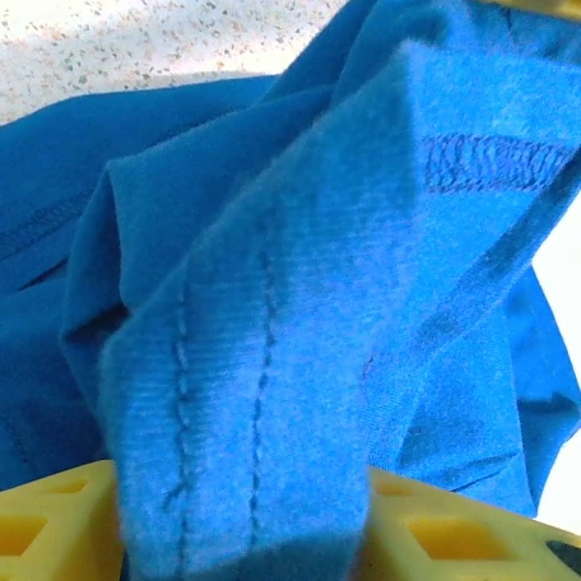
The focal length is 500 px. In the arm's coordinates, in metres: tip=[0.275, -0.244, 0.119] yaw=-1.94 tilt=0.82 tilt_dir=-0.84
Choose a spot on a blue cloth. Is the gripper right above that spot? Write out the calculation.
Blue cloth: pixel (251, 289)
Where the gripper would land: (228, 487)
Error right in the image ≈ -0.020 m (measured parallel to the ground, though from here the point appears right of the landing spot)
Error up in the image ≈ 0.026 m
Image right, in the arm's axes = (cos(yaw), sin(yaw)) = (cos(-1.94), sin(-1.94)) = (-0.361, -0.933)
Image up, in the arm's axes = (-sin(yaw), cos(yaw)) = (0.933, -0.361)
Move = error right × image right + error up × image up = -0.020 × (-0.361, -0.933) + 0.026 × (0.933, -0.361) = (0.031, 0.009) m
Target = tip + move = (0.275, -0.244) + (0.031, 0.009) = (0.306, -0.235) m
Distance to move = √(0.031² + 0.009²) = 0.032 m
Lined up (within 0.02 m)? 0.032 ≥ 0.02, so no
